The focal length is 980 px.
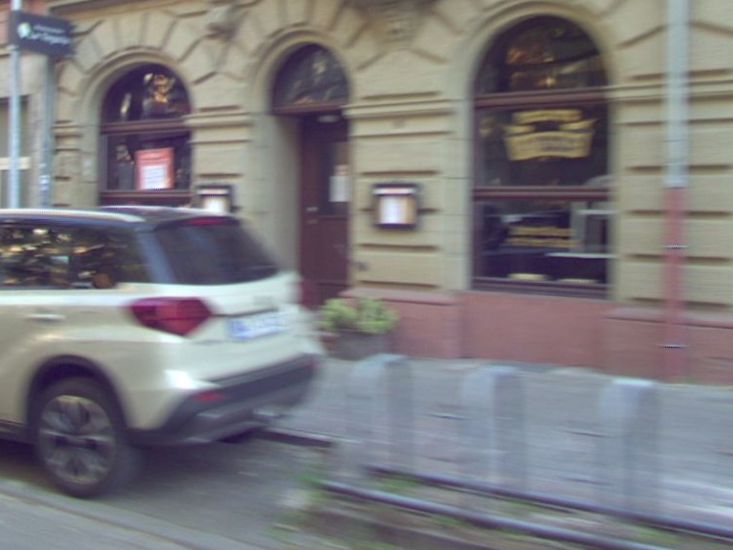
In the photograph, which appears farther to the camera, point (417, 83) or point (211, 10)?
point (211, 10)

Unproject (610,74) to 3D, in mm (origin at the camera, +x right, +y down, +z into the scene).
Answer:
(2551, -2083, 10836)

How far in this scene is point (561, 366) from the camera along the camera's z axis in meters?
9.56

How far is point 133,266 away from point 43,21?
812 centimetres

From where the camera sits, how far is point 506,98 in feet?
32.5

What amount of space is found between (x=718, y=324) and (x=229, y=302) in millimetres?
4841

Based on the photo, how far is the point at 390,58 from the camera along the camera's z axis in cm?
1015

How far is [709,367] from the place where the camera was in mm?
8738

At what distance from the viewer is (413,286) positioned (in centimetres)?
1019

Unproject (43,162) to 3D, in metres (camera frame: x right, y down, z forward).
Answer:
(-4.43, -1.48, 12.90)

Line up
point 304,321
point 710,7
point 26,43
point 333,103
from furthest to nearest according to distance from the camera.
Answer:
point 26,43
point 333,103
point 710,7
point 304,321

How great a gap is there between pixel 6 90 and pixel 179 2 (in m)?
3.42

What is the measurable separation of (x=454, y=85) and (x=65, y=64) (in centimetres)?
584

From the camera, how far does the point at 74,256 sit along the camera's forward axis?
5.57m

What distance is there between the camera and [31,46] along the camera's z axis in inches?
474

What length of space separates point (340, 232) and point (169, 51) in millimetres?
3028

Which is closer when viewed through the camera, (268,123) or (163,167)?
(268,123)

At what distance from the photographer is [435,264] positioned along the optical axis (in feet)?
32.8

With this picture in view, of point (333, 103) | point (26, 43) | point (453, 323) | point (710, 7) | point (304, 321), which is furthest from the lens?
point (26, 43)

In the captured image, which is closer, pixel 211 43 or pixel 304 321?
pixel 304 321

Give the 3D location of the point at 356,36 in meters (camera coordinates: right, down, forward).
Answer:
(-0.11, -2.45, 10.36)

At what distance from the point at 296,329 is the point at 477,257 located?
447 cm

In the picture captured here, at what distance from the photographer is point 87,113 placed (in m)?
12.9
